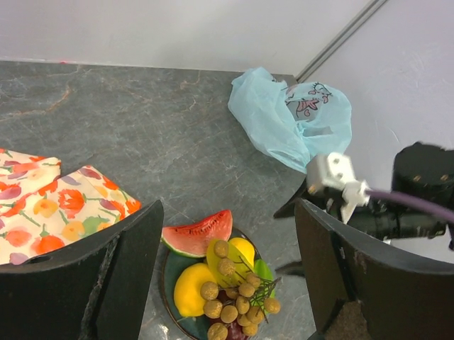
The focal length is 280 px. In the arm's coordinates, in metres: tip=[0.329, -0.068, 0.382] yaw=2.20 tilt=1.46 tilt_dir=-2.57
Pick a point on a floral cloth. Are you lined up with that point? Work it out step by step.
Floral cloth: at (47, 212)
Where the gripper would land if lowered vertically: (116, 296)
Error right in the picture ~ -0.124 m
Error up in the picture ~ 0.099 m
Picture right, in the arm's axes = (cos(yaw), sin(yaw)) = (cos(2.20), sin(2.20)) = (-0.589, 0.808)
Picture up, in the arm's axes = (-sin(yaw), cos(yaw)) = (-0.808, -0.589)
Move = error right * picture right + error up * picture up = -0.124 * (-0.589, 0.808) + 0.099 * (-0.808, -0.589) = (-0.007, -0.159) m
Goal = tip + move = (0.329, -0.068) + (-0.007, -0.159) = (0.322, -0.227) m
Distance to move = sqrt((-0.007)**2 + (-0.159)**2) = 0.159 m
Lined up (within 0.02 m)? 0.159 >= 0.02, so no
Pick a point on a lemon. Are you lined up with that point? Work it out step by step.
Lemon: at (189, 302)
Where the gripper would land if lowered vertically: (116, 296)
Error right in the picture ~ 0.099 m
Error up in the picture ~ -0.009 m
Picture right, in the arm's axes = (cos(yaw), sin(yaw)) = (cos(2.20), sin(2.20)) = (-0.589, 0.808)
Picture up, in the arm's axes = (-sin(yaw), cos(yaw)) = (-0.808, -0.589)
Move = error right * picture right + error up * picture up = 0.099 * (-0.589, 0.808) + (-0.009) * (-0.808, -0.589) = (-0.051, 0.085) m
Goal = tip + move = (0.329, -0.068) + (-0.051, 0.085) = (0.278, 0.017) m
Distance to move = sqrt((-0.051)**2 + 0.085**2) = 0.099 m
Lined up (within 0.02 m)? 0.099 >= 0.02, so no
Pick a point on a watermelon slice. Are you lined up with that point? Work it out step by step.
Watermelon slice: at (189, 240)
Where the gripper would land if lowered vertically: (116, 296)
Error right in the picture ~ 0.093 m
Error up in the picture ~ 0.089 m
Picture right, in the arm's axes = (cos(yaw), sin(yaw)) = (cos(2.20), sin(2.20)) = (-0.589, 0.808)
Picture up, in the arm's axes = (-sin(yaw), cos(yaw)) = (-0.808, -0.589)
Move = error right * picture right + error up * picture up = 0.093 * (-0.589, 0.808) + 0.089 * (-0.808, -0.589) = (-0.127, 0.023) m
Goal = tip + move = (0.329, -0.068) + (-0.127, 0.023) = (0.202, -0.045) m
Distance to move = sqrt((-0.127)**2 + 0.023**2) = 0.129 m
Lined up (within 0.02 m)? 0.129 >= 0.02, so no
